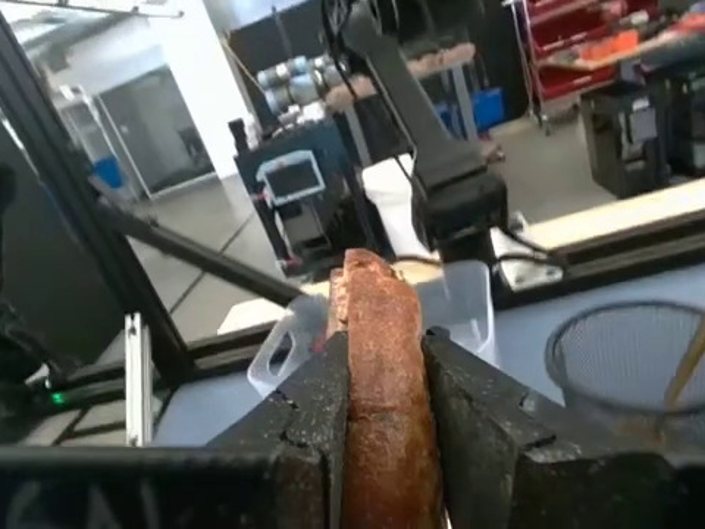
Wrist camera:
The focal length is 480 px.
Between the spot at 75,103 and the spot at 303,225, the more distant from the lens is the spot at 75,103.
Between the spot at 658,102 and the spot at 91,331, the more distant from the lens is the spot at 91,331.
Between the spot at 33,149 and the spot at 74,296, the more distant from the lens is the spot at 74,296.
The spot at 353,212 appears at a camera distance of 2.67 metres.
